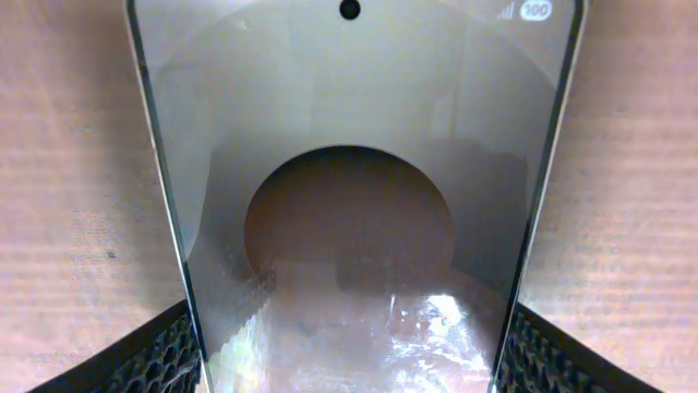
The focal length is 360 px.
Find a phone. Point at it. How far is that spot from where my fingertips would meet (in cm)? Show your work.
Where the fingertips would meet: at (348, 322), depth ~ 9.5 cm
Phone: at (354, 116), depth ~ 6.8 cm
Forward = object depth - fingertip depth = 6.8 - 9.5 = -2.7 cm
Right of the fingertips ~ 0.2 cm
Down from the fingertips ~ -4.9 cm
Total distance = sqrt(forward**2 + right**2 + down**2) = sqrt((-2.7)**2 + 0.2**2 + (-4.9)**2) = 5.6 cm
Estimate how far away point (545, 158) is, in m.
0.075
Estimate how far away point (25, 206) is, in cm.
8.3
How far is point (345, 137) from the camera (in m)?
0.069
